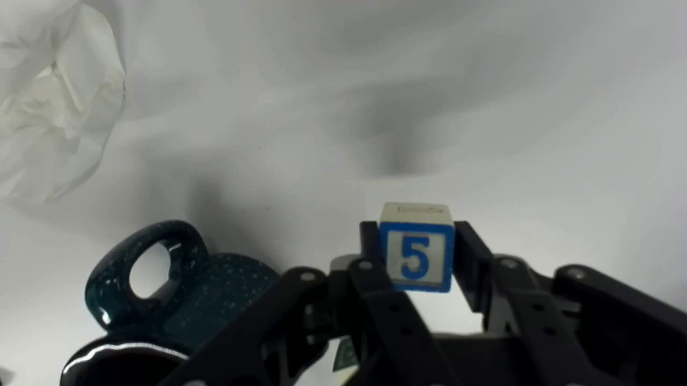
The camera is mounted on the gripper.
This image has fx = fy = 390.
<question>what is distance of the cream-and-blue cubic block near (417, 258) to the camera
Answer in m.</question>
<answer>0.156 metres.</answer>
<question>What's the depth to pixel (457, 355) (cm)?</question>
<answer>9.0 centimetres.</answer>
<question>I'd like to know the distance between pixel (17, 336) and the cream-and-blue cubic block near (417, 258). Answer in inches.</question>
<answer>14.0 inches.</answer>
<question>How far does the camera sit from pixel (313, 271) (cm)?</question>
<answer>12.2 centimetres.</answer>
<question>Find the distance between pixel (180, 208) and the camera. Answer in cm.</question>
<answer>25.7 centimetres.</answer>
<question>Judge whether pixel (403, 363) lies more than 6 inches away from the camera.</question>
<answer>No.</answer>
